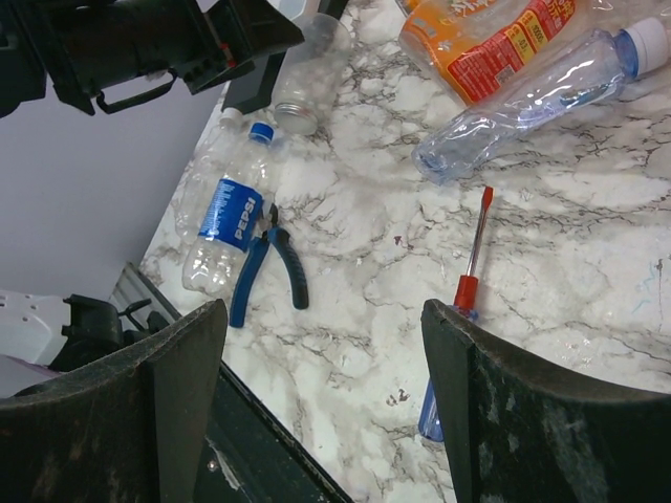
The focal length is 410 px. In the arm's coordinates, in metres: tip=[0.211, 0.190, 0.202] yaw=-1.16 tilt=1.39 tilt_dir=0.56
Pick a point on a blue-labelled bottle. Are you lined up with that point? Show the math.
Blue-labelled bottle: pixel (245, 189)
Spot straight below the gripper: (508, 378)
Offset right in the picture ≈ -0.261 m
Offset up in the picture ≈ 0.254 m
Picture right, in the arm's axes = (cos(yaw), sin(yaw)) = (cos(-1.16), sin(-1.16)) = (0.399, -0.917)
Picture up, in the arm's axes = (-sin(yaw), cos(yaw)) = (0.917, 0.399)
Move = offset right · picture right + offset up · picture up = -0.261 · (0.399, -0.917) + 0.254 · (0.917, 0.399) = (0.129, 0.341) m
Goal = tip + move = (0.211, 0.190) + (0.129, 0.341) = (0.340, 0.531) m
Length of the move = √(0.129² + 0.341²) = 0.365 m
Lined up (within 0.02 m)? 0.365 ≥ 0.02, so no
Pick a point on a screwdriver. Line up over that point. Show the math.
Screwdriver: pixel (464, 298)
Spot straight below the gripper: (508, 378)
Offset right in the picture ≈ -0.015 m
Offset up in the picture ≈ 0.057 m
Picture right, in the arm's axes = (cos(yaw), sin(yaw)) = (cos(-1.16), sin(-1.16)) = (0.399, -0.917)
Picture up, in the arm's axes = (-sin(yaw), cos(yaw)) = (0.917, 0.399)
Move = offset right · picture right + offset up · picture up = -0.015 · (0.399, -0.917) + 0.057 · (0.917, 0.399) = (0.046, 0.036) m
Goal = tip + move = (0.211, 0.190) + (0.046, 0.036) = (0.257, 0.226) m
Length of the move = √(0.046² + 0.036²) = 0.058 m
Lined up before moving (within 0.02 m)? 0.058 ≥ 0.02, so no
